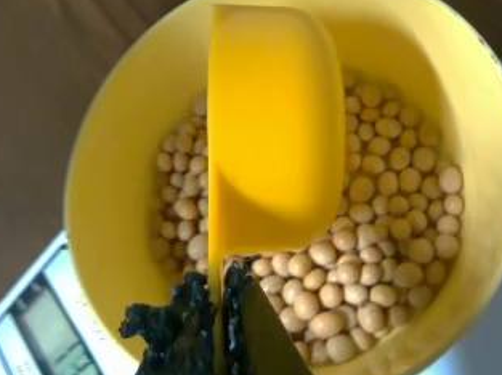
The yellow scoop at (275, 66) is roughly 29mm across.
